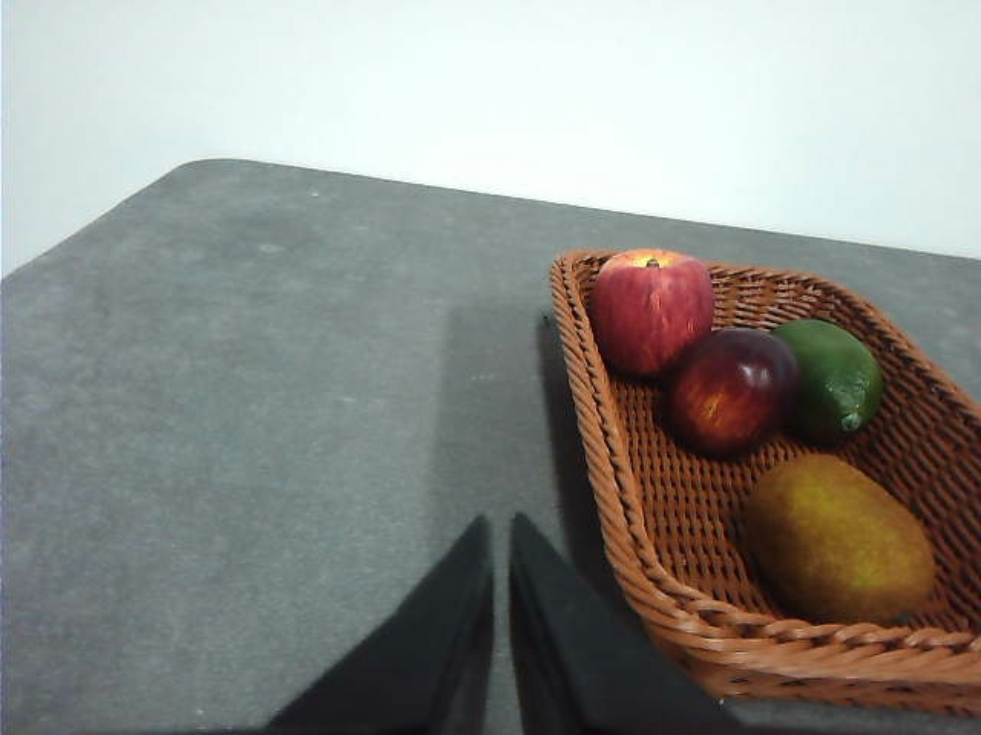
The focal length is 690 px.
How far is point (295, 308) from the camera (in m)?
0.44
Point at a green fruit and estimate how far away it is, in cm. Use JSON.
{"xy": [839, 389], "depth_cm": 34.5}
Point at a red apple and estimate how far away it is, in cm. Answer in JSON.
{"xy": [652, 302], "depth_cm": 36.7}
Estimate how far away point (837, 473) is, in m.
0.27
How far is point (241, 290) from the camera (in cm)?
45.5
